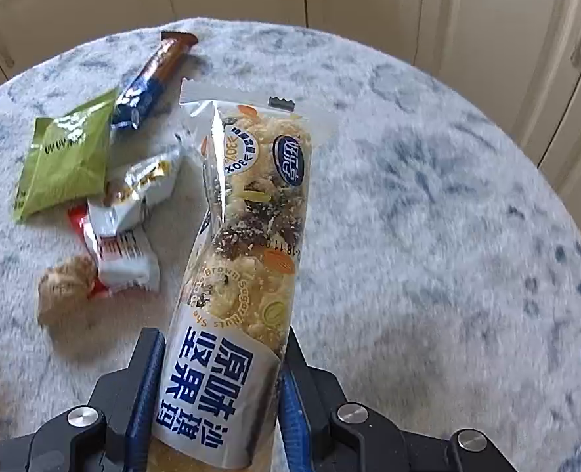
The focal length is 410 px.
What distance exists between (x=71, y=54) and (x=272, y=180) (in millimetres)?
296

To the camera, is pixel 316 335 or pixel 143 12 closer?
pixel 316 335

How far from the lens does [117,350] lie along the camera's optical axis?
0.506 feet

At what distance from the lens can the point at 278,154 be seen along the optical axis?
0.394ft

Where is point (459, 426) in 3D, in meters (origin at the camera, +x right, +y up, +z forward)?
(0.068, -0.071, 0.134)

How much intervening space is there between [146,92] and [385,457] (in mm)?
238

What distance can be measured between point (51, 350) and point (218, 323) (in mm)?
112

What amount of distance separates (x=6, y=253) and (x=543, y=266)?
27.9cm

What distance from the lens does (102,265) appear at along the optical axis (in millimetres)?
161

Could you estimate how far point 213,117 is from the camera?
0.414 ft

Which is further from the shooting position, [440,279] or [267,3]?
[267,3]

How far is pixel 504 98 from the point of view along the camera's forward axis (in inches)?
30.50

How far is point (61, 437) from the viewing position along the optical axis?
6.2cm

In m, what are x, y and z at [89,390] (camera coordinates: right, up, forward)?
(-0.080, -0.065, 0.143)

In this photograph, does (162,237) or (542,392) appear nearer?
(542,392)

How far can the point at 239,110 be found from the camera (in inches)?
5.00

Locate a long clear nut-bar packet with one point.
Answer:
[242,302]

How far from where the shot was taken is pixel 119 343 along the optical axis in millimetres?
156
